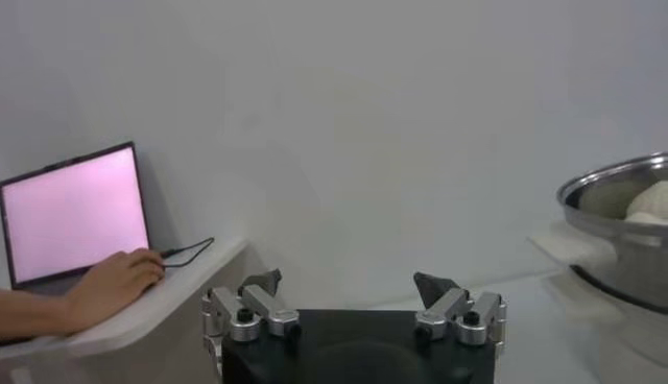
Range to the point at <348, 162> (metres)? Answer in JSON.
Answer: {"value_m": 0.654}
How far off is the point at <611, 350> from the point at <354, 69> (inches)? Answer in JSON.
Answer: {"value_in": 20.9}
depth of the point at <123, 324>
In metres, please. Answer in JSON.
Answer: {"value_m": 0.413}
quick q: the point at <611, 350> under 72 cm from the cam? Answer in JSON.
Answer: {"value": true}
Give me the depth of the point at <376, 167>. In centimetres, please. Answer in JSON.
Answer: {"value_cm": 64.8}
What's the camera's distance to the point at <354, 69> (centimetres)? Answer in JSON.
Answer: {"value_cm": 62.2}
